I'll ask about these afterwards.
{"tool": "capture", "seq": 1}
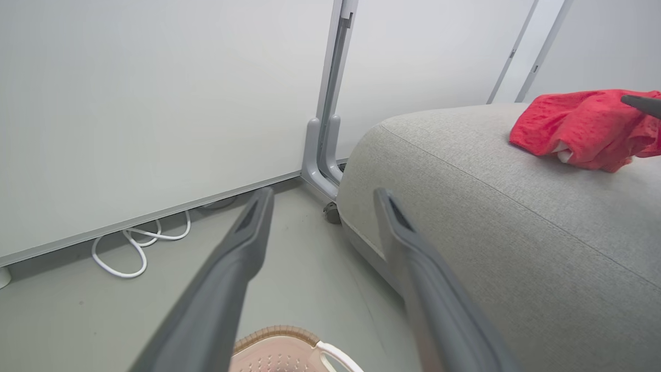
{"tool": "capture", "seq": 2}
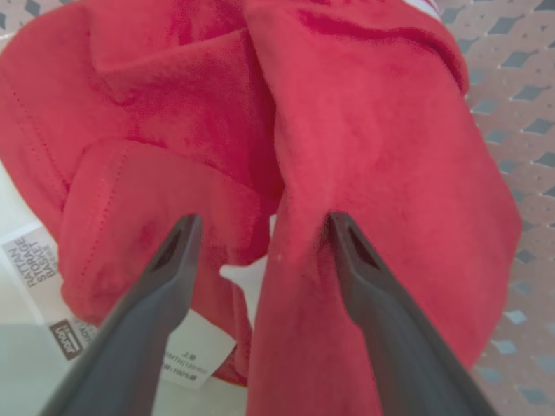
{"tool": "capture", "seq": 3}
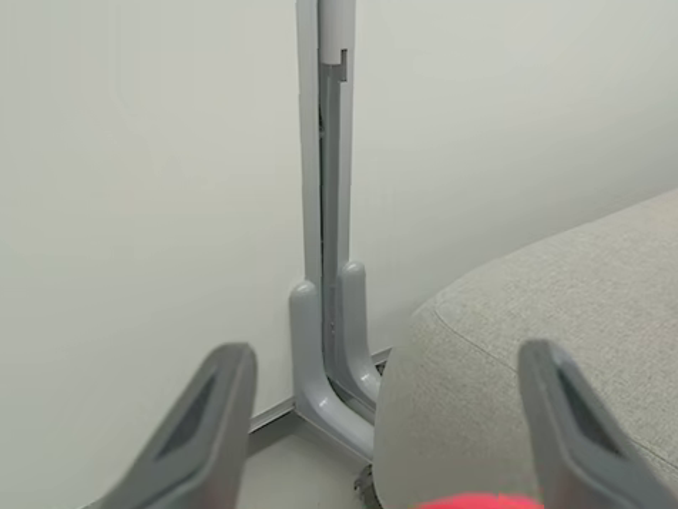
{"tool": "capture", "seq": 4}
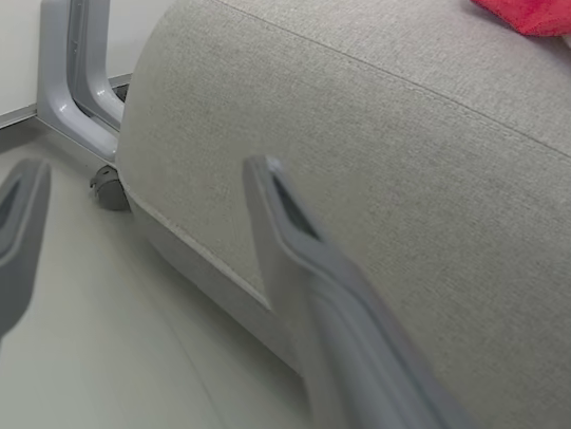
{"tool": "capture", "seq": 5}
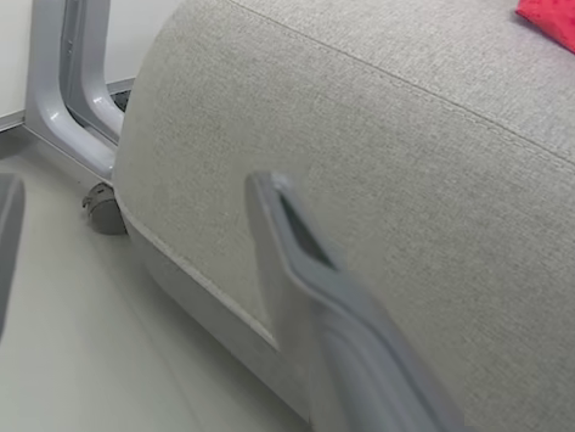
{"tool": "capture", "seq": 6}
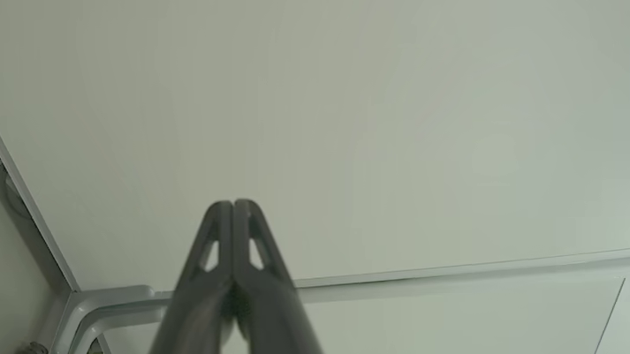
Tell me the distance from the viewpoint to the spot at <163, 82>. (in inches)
25.2 inches.
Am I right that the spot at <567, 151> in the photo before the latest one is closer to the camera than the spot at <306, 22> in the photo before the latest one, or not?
Yes.
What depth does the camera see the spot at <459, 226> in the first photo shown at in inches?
14.8 inches.
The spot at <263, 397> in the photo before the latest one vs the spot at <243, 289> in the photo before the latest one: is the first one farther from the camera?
Yes.
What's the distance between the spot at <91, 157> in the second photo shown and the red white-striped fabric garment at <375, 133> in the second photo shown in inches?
4.1 inches.
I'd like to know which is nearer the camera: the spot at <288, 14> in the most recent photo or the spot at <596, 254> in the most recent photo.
The spot at <288, 14> in the most recent photo.
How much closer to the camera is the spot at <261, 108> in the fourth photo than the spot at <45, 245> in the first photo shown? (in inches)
2.7 inches.
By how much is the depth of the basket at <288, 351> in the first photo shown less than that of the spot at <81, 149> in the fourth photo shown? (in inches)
14.6 inches.
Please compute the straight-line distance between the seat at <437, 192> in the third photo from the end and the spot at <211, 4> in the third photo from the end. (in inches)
9.1 inches.
